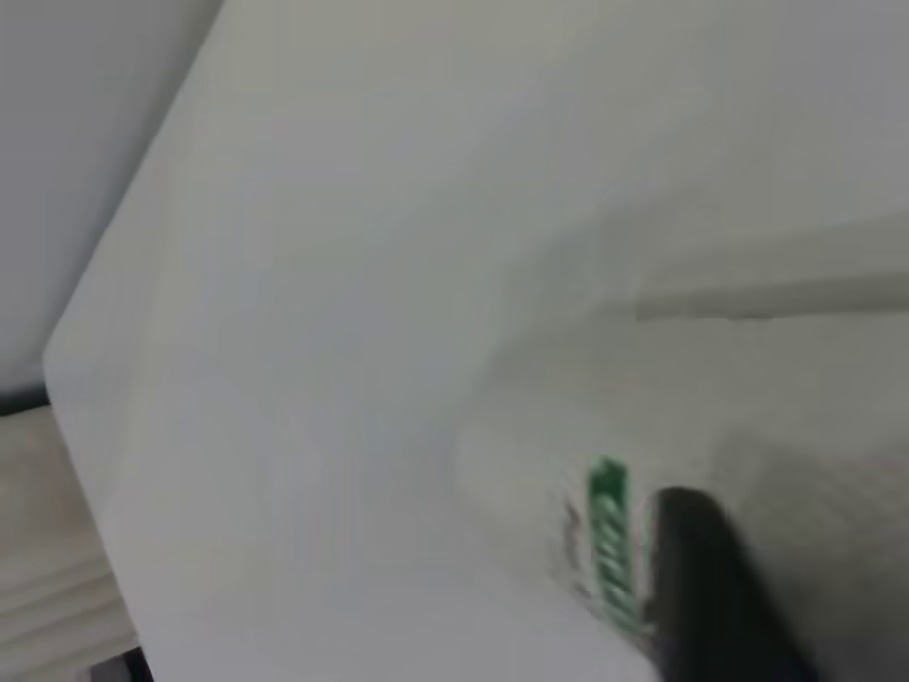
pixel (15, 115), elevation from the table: 6.0 centimetres
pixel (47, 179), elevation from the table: 3.6 centimetres
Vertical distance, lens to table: 20.1 centimetres
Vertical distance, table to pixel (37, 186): 4.0 centimetres
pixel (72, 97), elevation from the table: 4.0 centimetres
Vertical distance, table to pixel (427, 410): 0.0 centimetres
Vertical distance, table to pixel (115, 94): 2.2 centimetres
